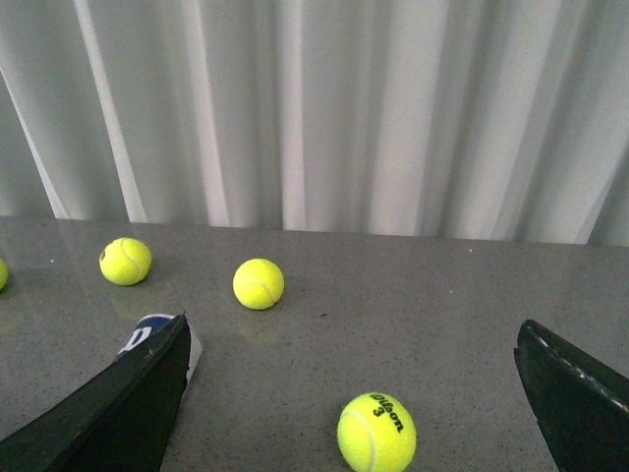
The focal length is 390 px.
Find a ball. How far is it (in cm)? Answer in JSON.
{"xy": [376, 435], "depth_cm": 31.8}
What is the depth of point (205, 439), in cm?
37.1
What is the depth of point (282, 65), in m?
0.588
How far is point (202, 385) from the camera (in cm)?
42.5
